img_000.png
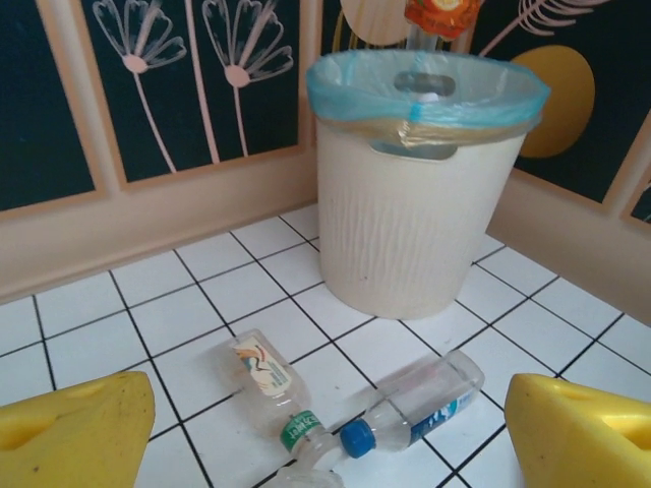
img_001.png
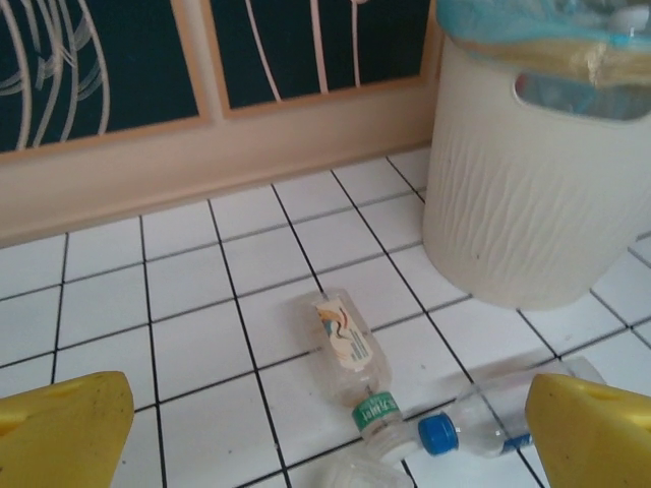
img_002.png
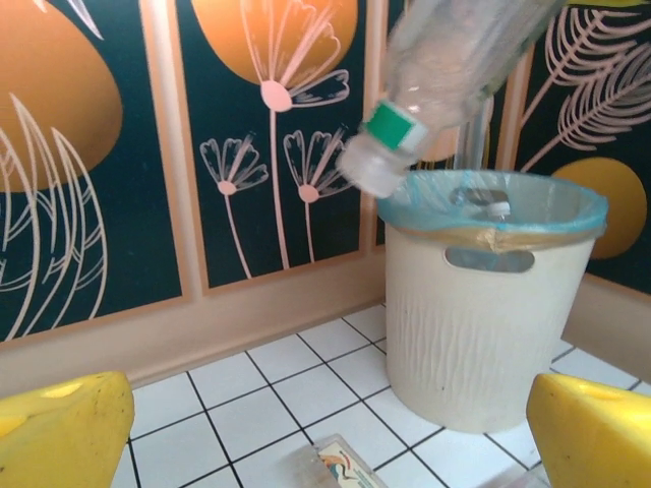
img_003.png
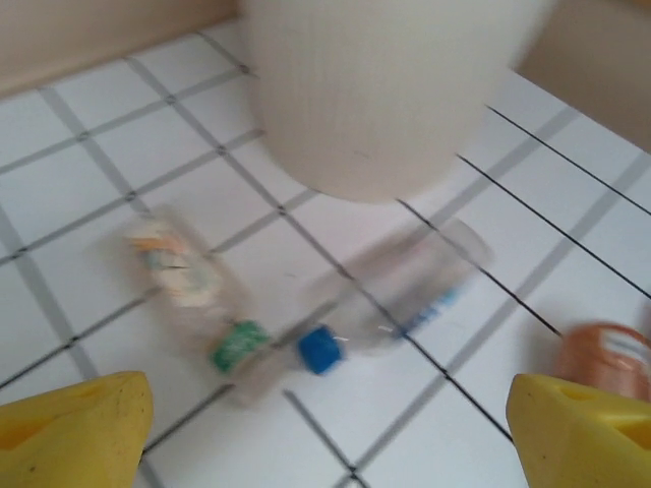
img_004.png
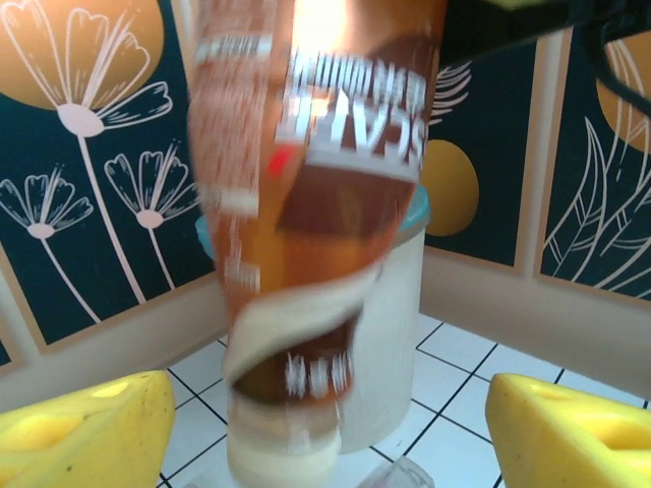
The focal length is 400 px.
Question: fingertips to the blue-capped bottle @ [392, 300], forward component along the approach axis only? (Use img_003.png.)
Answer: 20.6 cm

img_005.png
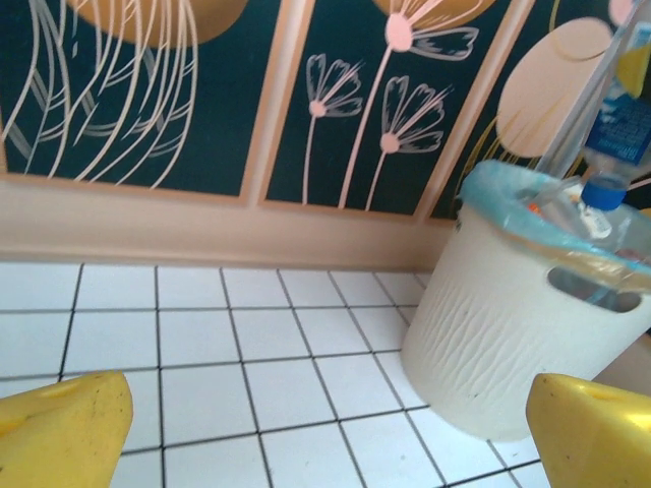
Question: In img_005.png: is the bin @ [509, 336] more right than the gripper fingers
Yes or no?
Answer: yes

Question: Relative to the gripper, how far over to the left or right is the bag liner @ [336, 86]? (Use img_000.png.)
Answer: 0.9 cm right

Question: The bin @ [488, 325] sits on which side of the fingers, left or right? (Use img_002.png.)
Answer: right

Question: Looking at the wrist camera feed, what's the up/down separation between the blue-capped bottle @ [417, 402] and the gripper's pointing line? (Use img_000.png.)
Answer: 26.4 cm down

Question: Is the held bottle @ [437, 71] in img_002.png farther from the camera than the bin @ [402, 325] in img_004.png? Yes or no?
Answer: no

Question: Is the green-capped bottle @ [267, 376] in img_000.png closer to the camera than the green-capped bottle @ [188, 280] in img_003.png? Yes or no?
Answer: no

